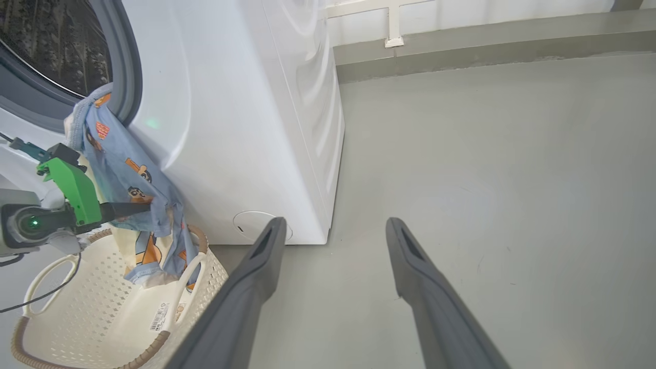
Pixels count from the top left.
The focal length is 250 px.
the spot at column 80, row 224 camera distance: 27.7 centimetres.
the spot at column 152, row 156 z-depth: 37.4 centimetres.
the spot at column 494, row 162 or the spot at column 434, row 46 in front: The spot at column 494, row 162.
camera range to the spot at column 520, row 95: 69.3 centimetres.
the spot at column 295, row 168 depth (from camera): 33.8 centimetres.
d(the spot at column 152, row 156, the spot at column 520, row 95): 89.3 centimetres.
